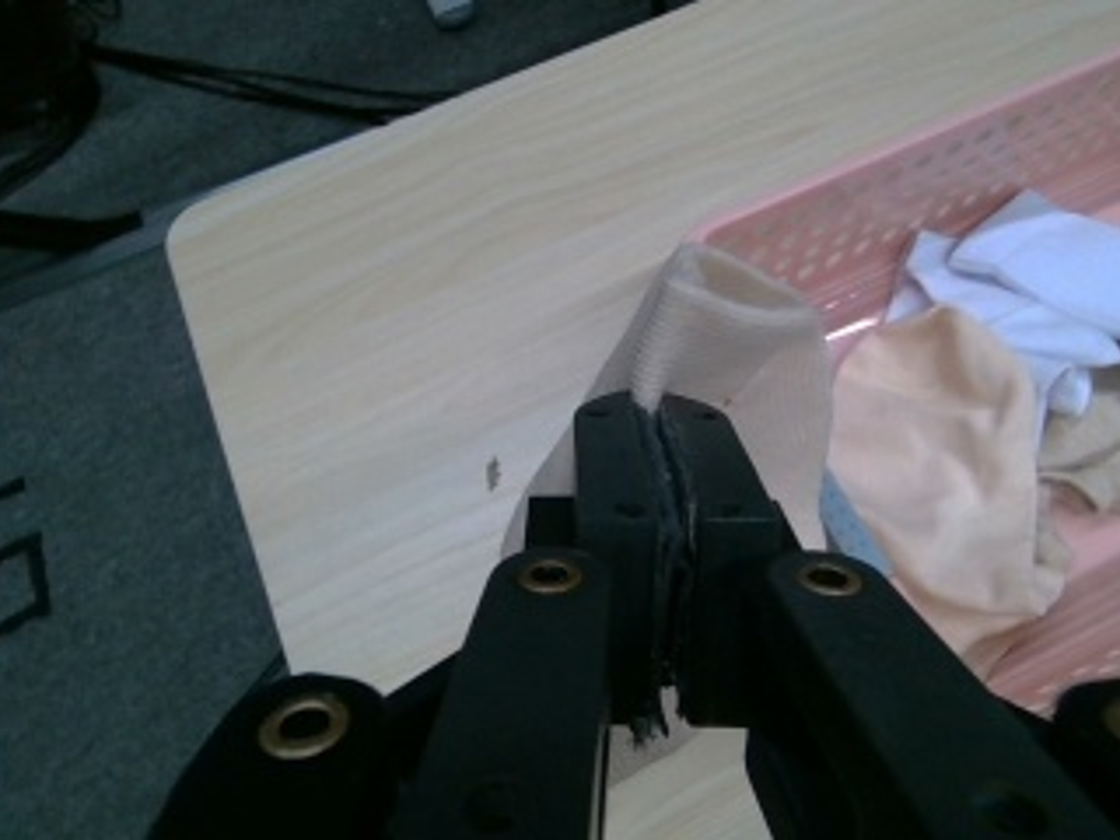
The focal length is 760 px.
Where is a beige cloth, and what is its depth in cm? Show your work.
Pixel: (932, 393)
Opposite edges: (878, 329), (1040, 615)
Span in pixels = sqrt((1040 - 878)^2 + (615 - 329)^2) = 329 px
Real span: about 13.4 cm
Distance = focal length * real span / span in pixels = 760 * 13.4 / 329 = 31.0 cm
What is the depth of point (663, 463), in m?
0.101
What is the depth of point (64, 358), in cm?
111.4
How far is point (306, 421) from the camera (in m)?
0.360
